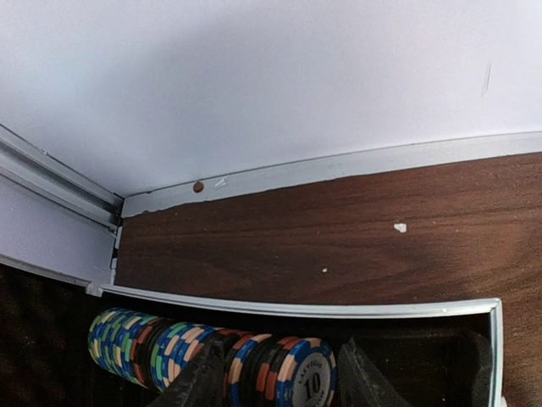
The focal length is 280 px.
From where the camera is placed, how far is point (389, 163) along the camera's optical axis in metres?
0.150

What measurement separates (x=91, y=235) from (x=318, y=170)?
0.714 ft

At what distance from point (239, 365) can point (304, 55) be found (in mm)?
120

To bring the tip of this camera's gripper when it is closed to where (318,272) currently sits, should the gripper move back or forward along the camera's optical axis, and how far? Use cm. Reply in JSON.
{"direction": "forward", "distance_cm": 4.7}

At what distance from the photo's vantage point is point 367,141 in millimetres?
155

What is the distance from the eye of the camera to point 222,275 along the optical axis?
160 millimetres

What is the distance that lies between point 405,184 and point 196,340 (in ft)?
0.417

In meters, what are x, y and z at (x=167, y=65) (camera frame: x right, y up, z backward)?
(-0.051, 0.067, -0.112)

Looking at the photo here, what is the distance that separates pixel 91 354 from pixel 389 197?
0.188 m

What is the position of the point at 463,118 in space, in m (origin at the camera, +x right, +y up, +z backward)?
(0.100, 0.051, -0.127)

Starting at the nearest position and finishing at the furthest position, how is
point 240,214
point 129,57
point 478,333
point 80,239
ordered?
point 478,333
point 129,57
point 240,214
point 80,239

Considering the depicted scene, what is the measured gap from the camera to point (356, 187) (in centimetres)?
15.0

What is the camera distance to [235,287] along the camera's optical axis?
154mm

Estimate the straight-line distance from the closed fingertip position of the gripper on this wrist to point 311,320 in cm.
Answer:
2.0

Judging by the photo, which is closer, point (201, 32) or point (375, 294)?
point (201, 32)

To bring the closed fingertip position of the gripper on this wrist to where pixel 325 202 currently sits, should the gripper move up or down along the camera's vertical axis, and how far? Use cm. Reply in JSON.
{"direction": "up", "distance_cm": 5.8}

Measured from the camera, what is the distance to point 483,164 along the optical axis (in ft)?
0.417

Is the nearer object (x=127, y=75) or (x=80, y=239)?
(x=127, y=75)

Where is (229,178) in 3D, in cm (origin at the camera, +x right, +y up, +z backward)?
(-3.4, 2.3, -19.5)

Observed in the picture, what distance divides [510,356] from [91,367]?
0.723 feet

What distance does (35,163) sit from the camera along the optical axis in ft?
0.553

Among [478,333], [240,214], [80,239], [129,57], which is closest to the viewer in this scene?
[478,333]

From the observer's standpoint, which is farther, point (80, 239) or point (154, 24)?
point (80, 239)

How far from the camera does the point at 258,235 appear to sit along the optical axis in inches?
6.34

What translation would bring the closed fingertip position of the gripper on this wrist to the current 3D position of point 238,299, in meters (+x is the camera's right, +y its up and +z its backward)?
(-0.023, 0.004, -0.057)

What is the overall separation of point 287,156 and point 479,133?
4.67 inches

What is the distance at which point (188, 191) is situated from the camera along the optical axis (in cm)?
21.1
